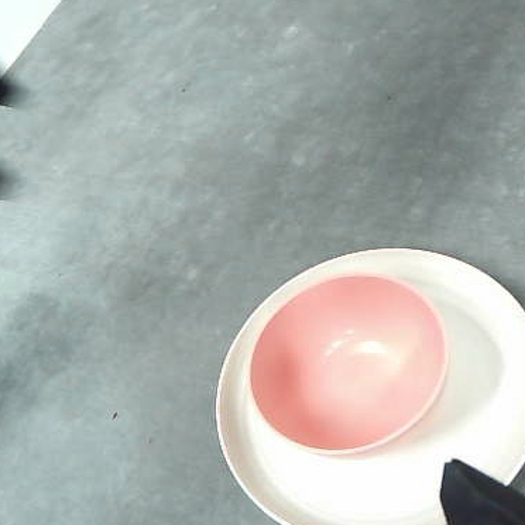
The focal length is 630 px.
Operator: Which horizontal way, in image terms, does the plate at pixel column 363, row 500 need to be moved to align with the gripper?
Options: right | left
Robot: left
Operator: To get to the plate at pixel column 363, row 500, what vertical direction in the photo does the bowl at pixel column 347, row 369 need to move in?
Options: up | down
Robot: down
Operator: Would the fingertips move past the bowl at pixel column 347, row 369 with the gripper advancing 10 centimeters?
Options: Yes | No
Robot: No
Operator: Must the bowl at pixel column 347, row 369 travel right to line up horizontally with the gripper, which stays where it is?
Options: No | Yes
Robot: No
